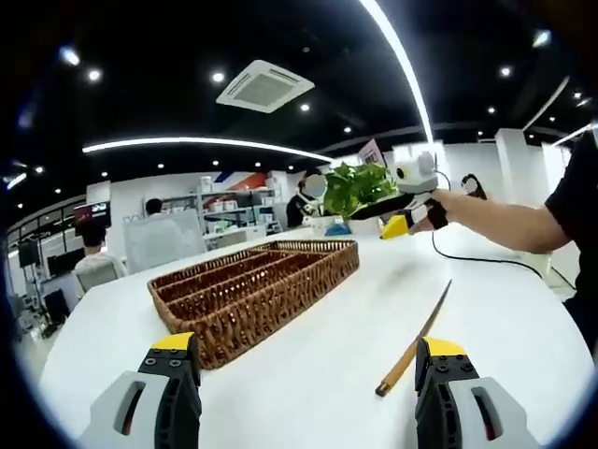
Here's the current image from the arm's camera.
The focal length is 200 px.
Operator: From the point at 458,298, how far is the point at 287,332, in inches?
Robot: I get 8.1 inches.
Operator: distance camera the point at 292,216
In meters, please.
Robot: About 1.714 meters from the camera.
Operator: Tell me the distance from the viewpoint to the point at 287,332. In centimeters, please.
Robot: About 19.0 centimeters from the camera.
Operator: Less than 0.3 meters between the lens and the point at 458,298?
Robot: Yep.
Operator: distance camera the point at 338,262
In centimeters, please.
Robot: About 31.2 centimeters from the camera.
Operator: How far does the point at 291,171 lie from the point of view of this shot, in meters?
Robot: The depth is 5.051 meters.
